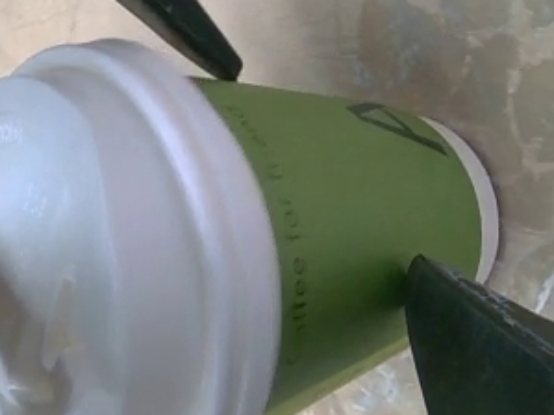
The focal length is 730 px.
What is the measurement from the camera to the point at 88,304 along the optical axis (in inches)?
4.41

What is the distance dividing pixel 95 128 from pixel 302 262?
0.04m

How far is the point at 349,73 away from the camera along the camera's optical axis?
0.22m

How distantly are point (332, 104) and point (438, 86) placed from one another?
0.06 metres

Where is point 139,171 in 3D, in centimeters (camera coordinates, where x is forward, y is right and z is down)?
(10.9, -2.1, -0.6)

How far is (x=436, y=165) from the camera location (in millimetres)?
167

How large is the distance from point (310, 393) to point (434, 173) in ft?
0.19

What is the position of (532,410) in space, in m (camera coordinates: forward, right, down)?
(0.097, 0.032, 0.026)

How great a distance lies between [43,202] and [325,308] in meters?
0.05

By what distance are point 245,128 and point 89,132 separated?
0.090ft

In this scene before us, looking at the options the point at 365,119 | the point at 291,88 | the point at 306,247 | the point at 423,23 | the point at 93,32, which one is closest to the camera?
the point at 306,247

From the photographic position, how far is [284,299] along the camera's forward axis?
0.12 metres

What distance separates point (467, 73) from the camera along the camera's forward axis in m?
0.20

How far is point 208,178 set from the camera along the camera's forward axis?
4.31 inches

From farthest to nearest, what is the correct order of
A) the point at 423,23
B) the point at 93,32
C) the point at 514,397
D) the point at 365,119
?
the point at 93,32
the point at 423,23
the point at 365,119
the point at 514,397

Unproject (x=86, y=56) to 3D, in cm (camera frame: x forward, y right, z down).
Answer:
(12.4, -3.3, -2.6)

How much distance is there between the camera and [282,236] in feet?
0.39

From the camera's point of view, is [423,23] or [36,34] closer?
[423,23]

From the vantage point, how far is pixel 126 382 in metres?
0.11

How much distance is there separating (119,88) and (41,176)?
0.02 metres

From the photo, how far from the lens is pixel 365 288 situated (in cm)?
13.6

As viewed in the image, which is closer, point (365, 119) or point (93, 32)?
point (365, 119)

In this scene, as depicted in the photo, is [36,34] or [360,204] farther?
[36,34]
